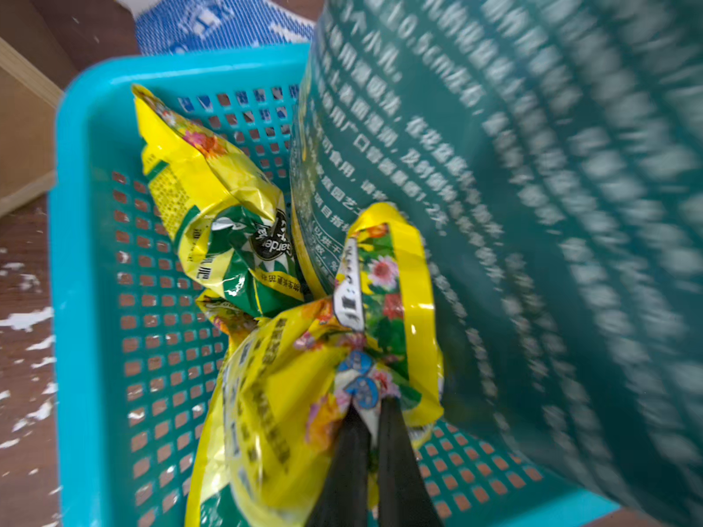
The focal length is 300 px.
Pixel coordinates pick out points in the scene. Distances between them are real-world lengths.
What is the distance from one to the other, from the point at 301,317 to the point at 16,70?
0.699 feet

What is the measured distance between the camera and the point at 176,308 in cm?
18.4

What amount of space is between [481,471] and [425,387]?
0.11 m

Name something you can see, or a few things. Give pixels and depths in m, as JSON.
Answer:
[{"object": "blue basket", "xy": [81, 273], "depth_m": 0.135}]

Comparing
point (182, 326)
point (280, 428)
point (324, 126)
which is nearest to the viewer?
point (280, 428)

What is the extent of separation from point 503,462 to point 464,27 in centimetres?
19.4

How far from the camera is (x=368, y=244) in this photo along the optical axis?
0.323 ft

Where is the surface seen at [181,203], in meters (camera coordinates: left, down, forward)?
(0.088, -0.029, 0.159)

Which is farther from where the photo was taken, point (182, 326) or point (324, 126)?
point (182, 326)

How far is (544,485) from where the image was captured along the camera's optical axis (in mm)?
148

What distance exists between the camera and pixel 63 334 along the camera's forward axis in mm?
131

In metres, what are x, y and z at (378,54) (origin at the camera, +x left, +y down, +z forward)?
(-0.008, -0.056, 0.083)

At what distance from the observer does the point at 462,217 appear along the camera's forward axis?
87mm

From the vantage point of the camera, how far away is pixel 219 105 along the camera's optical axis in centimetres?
18.1

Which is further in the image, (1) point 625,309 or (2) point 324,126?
(2) point 324,126

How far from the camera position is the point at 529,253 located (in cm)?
7.3

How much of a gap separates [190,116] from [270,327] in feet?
0.48

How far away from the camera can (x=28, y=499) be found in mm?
208
